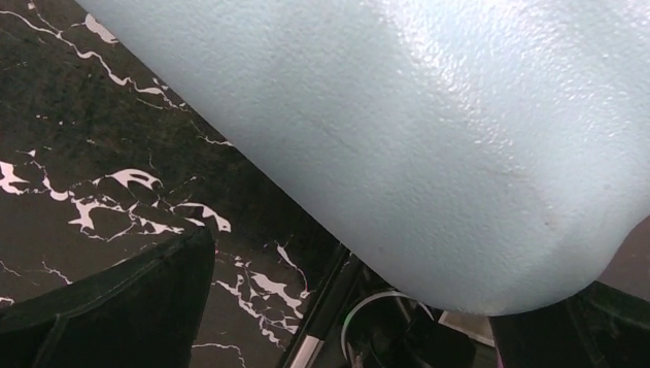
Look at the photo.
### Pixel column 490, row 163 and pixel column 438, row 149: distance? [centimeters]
0.9 centimeters.

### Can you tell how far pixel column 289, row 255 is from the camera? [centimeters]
30.0 centimeters.

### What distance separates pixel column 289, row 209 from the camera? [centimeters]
29.3 centimeters.

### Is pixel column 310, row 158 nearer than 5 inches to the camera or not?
Yes.

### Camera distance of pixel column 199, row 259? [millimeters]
141 millimeters.

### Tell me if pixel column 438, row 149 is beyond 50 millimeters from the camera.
Yes.

